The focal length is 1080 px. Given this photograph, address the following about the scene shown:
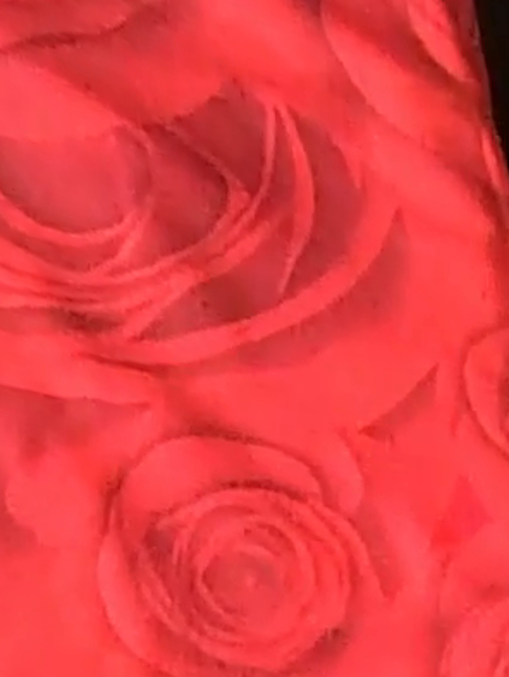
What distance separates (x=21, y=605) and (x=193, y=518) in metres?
0.052

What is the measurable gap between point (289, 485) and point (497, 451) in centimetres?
5.9

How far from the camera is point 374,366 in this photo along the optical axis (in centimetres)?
31.7

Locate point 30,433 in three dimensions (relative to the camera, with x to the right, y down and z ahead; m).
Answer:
(-0.065, 0.028, 0.324)

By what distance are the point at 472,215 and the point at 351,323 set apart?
0.054 m

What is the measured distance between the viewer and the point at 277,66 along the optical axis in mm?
388

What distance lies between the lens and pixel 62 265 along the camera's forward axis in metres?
0.358

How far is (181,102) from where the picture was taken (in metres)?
0.384

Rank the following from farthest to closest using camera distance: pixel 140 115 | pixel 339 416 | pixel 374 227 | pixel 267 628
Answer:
1. pixel 140 115
2. pixel 374 227
3. pixel 339 416
4. pixel 267 628

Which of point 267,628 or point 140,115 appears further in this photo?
point 140,115

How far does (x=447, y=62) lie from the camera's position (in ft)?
1.239

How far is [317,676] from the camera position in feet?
0.895

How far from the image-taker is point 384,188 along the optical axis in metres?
0.357

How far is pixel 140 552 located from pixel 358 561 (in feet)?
0.195

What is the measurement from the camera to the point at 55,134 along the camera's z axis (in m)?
0.386

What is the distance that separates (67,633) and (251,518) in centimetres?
5.8

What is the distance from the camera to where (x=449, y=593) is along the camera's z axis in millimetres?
274

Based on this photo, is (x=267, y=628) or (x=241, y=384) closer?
(x=267, y=628)

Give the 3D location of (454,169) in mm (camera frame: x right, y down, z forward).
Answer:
(65, -54, 351)

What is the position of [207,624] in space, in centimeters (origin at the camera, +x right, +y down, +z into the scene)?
(-1.3, 7.5, 28.2)

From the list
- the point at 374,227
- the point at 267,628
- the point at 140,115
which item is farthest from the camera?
the point at 140,115

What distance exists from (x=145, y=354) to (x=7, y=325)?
0.047m
